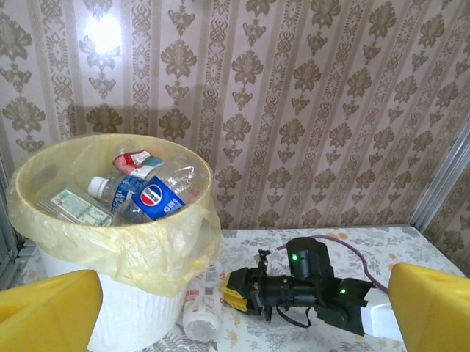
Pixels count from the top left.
### Which side edge of the image is the bottle at (111, 191) not close to, right or left?
right

### Suppose a toy car drives from the bin at (145, 263) straight to the photo's left side. Does it have to cross the middle of the photo?
no

### With the camera's leftward direction counted as positive, is the sideways correction the gripper needs to line up with the bottle at (111, 191) negative or positive?
positive

